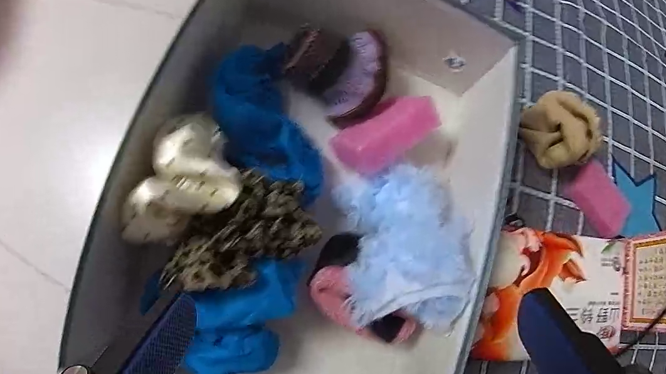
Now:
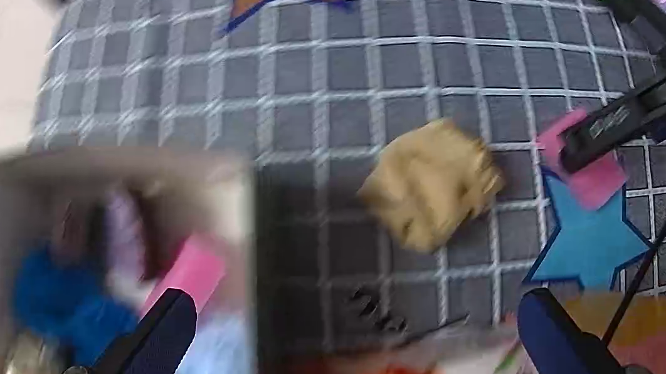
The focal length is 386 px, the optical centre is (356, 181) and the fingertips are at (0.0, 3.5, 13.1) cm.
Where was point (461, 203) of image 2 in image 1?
[588, 143]
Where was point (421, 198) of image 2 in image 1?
[562, 133]
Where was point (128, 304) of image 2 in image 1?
[308, 138]
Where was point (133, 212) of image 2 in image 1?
[379, 53]
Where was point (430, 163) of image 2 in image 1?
[571, 112]
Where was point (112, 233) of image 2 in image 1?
[350, 63]
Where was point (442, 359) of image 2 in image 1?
[571, 234]
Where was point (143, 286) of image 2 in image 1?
[329, 126]
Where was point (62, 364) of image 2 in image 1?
[225, 163]
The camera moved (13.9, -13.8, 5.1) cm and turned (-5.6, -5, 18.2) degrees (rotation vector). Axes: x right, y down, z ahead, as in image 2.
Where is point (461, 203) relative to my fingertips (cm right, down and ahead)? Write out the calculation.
Match in image 1: (588, 143)
Lens distortion: too large to triangulate
Depth ≈ 24.0 cm
Right of the camera ≈ 6.7 cm
Down from the camera ≈ 1.4 cm
From the fingertips = (right, down, depth) - fingertips = (6.7, 1.4, 24.0) - (0.0, 3.5, 13.1) = (6.7, -2.1, 10.9) cm
Would closing now pinch that exact spot? no
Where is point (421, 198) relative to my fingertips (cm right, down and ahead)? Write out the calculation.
Match in image 1: (562, 133)
Lens distortion: too large to triangulate
Depth ≈ 24.3 cm
Right of the camera = (x - centre x) * depth / focal length = (421 - 356) * 24.3 / 386 = 4.1 cm
Down from the camera = (y - centre y) * depth / focal length = (198 - 181) * 24.3 / 386 = 1.1 cm
From the fingertips = (right, down, depth) - fingertips = (4.1, 1.1, 24.3) - (0.0, 3.5, 13.1) = (4.1, -2.4, 11.2) cm
Would closing now pinch that exact spot? no
